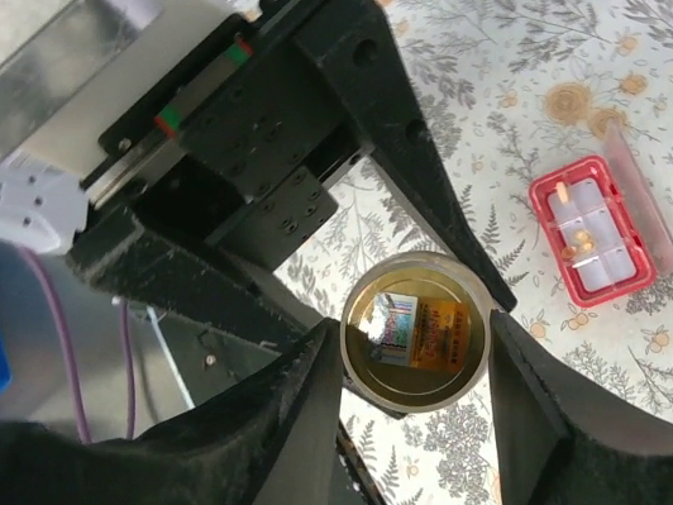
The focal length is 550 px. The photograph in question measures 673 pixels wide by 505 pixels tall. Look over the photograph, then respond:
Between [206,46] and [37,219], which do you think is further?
[37,219]

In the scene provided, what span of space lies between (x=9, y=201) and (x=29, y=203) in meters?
0.014

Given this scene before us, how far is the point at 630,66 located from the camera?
43.1cm

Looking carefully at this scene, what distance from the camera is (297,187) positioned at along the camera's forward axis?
196mm

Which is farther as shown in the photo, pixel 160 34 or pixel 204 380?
pixel 204 380

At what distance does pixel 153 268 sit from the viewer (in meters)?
0.148

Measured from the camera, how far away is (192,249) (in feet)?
0.515

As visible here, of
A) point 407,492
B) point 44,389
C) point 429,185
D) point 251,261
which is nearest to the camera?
point 429,185

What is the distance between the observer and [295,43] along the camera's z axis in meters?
0.142

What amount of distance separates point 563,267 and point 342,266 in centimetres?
21.2

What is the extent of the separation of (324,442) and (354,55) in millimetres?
95

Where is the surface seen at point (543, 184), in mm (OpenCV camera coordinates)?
(172, -57, 436)

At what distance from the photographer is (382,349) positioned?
0.476 feet

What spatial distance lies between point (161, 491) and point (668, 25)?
517mm

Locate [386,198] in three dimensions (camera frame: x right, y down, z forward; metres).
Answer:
(0.049, -0.052, 0.526)

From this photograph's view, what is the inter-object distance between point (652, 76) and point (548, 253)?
171 millimetres

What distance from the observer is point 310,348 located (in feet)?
0.376

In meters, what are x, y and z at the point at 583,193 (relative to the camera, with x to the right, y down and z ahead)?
(0.205, -0.050, 0.430)

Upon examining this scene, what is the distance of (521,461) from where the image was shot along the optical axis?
0.092m

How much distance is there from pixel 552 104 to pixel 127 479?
0.485 meters

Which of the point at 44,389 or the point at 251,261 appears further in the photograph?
the point at 44,389

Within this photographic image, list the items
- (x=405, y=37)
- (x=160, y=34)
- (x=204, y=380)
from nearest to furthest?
(x=160, y=34)
(x=405, y=37)
(x=204, y=380)

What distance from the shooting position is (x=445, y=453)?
1.494 ft
